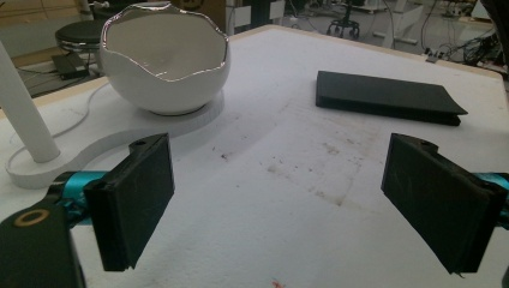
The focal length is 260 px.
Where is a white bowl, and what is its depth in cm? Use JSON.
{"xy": [166, 57], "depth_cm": 33.1}
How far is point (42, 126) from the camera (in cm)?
22.2
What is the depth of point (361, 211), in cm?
21.9
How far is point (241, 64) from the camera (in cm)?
48.0
